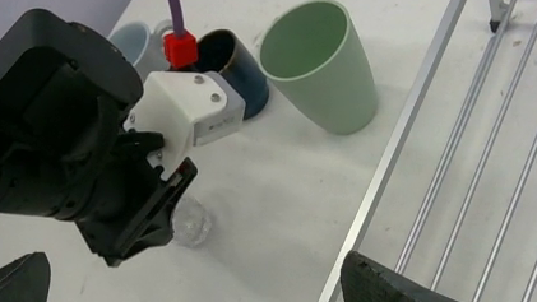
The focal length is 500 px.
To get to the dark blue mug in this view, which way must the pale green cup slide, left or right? Left.
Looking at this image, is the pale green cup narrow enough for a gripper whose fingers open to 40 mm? No.
